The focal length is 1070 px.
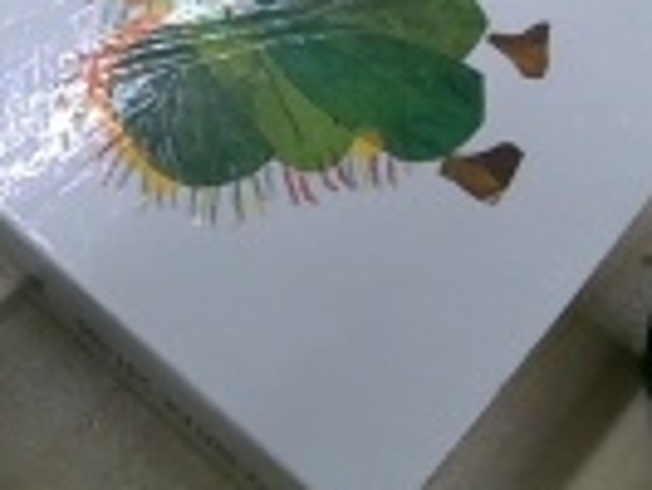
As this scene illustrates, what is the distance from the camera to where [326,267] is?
85 mm

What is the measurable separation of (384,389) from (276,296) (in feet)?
0.035

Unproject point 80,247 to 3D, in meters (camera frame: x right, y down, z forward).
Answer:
(-0.020, 0.000, 0.083)

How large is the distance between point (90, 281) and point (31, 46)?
23 mm

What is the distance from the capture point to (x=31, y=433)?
4.01 inches

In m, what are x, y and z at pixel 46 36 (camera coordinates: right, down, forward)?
(-0.025, -0.018, 0.090)

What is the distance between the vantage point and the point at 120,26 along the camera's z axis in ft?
0.299

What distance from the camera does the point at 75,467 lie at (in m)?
0.101

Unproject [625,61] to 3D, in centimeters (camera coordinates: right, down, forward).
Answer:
(2.6, -1.6, 9.5)

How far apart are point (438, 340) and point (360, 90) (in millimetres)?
22

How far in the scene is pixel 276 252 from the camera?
0.278 feet

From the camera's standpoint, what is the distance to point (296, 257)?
0.085 metres

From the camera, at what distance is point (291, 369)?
8.2 cm

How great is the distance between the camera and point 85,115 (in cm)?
8.8

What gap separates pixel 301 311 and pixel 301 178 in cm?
1.1

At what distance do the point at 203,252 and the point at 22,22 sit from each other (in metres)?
0.027

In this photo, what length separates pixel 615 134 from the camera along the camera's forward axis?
0.093 metres
